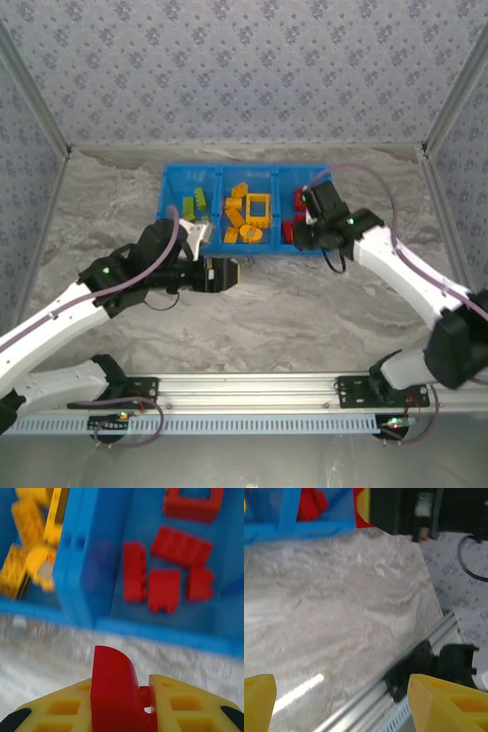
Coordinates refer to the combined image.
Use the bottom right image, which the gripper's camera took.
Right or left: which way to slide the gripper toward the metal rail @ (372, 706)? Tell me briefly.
Right, as far as I can tell.
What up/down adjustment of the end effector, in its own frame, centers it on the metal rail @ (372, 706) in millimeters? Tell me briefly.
274 mm down.
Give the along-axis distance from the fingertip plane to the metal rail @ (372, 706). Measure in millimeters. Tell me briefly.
The metal rail @ (372, 706): 207 mm.
